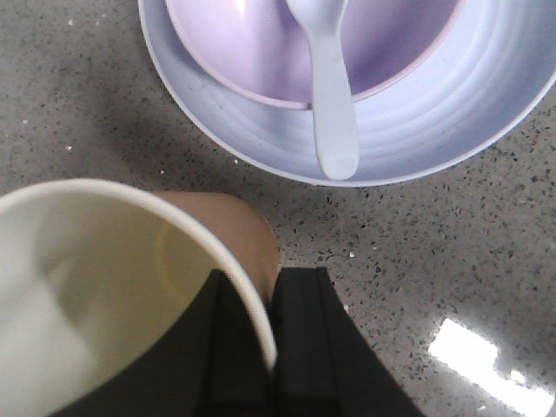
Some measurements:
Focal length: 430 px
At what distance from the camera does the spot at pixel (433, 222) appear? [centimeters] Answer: 22.7 centimeters
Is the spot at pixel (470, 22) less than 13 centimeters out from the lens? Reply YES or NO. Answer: NO
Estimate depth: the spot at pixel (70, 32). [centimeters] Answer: 26.6 centimeters
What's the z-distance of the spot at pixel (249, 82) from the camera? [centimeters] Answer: 21.5 centimeters
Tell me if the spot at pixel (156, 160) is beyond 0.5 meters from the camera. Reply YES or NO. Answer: NO
